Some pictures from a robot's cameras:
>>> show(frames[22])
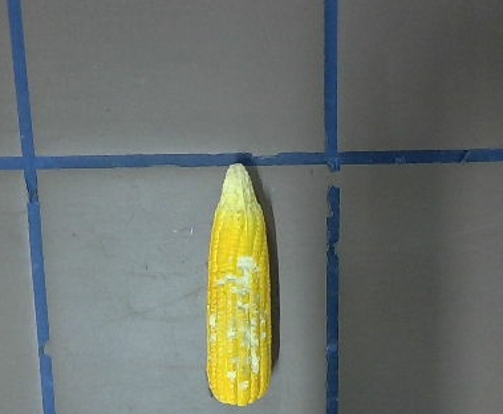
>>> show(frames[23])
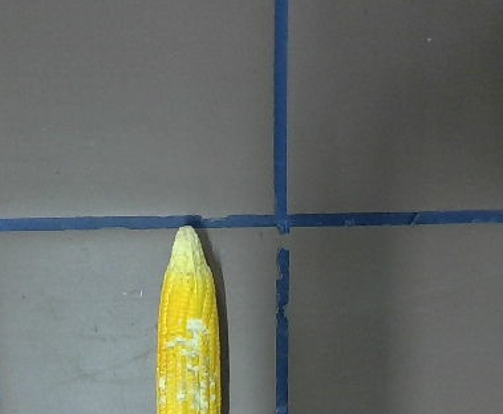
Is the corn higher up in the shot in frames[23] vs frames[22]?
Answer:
no
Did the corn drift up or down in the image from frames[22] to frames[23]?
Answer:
down
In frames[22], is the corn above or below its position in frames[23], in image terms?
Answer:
above
